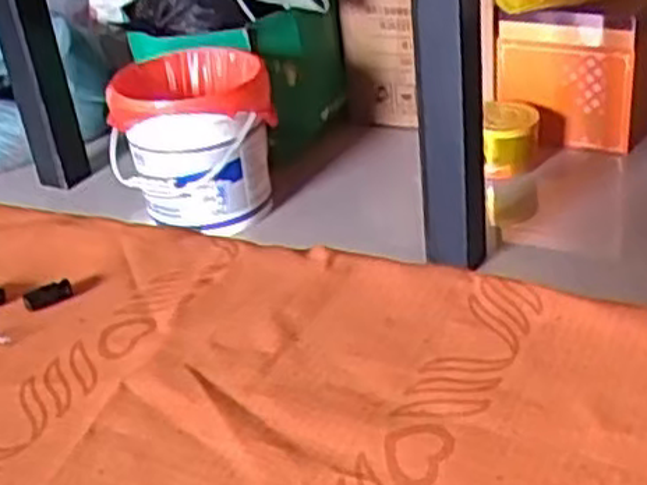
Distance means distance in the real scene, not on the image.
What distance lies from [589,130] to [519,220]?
8.73 inches

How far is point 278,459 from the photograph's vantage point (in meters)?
0.39

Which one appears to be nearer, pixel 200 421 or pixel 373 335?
pixel 200 421

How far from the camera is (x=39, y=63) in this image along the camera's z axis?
5.332ft

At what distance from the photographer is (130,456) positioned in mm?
402

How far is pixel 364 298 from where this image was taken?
48.5 cm

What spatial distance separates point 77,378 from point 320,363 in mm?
120

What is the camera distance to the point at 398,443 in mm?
389

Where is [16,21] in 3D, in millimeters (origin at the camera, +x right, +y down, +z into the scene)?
(-523, -376, 1566)

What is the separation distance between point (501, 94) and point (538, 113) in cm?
8.2

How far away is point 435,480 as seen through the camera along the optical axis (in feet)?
1.21

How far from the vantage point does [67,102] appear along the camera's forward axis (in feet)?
5.61

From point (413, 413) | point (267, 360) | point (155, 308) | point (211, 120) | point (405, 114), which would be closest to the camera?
point (413, 413)

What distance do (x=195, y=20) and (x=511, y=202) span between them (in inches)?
25.53

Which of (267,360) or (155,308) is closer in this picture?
(267,360)

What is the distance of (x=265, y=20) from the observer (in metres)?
1.62

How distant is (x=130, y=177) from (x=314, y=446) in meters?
1.20

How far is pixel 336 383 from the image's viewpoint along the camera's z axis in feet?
1.41

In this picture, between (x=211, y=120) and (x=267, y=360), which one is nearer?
(x=267, y=360)

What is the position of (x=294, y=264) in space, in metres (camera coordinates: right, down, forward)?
(-0.016, 0.012, 0.514)

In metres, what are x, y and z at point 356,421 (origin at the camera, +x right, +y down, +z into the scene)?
(0.014, 0.079, 0.403)

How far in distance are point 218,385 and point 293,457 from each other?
66mm

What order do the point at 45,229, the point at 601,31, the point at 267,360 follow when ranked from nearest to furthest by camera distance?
the point at 267,360
the point at 45,229
the point at 601,31
